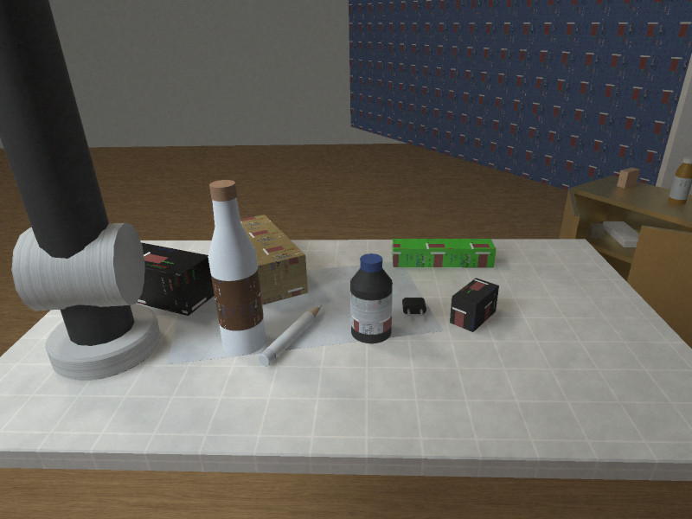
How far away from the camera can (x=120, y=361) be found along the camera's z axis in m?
0.621

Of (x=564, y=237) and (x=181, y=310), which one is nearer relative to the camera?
(x=181, y=310)

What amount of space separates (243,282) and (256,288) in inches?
1.02

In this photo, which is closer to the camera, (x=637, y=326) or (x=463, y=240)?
(x=637, y=326)

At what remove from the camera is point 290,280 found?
77.6 centimetres

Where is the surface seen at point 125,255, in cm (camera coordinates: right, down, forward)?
(-27.6, -0.5, 61.1)

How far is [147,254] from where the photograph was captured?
0.780 m

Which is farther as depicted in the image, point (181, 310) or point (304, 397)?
point (181, 310)

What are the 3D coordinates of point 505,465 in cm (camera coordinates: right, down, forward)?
(16.4, 21.2, 50.1)

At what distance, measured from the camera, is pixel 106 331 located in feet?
2.055

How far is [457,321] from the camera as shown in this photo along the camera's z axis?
2.313ft

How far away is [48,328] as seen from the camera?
0.727 m

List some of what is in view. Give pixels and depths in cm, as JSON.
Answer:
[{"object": "box", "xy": [474, 304], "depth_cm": 67.4}, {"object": "bottle", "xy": [371, 301], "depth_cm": 64.4}]

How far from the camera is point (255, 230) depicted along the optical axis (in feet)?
2.827

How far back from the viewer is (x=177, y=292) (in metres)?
0.734

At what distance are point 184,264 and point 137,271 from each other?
0.346 ft

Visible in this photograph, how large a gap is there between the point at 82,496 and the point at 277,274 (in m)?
1.149

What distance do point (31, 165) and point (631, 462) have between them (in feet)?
2.273
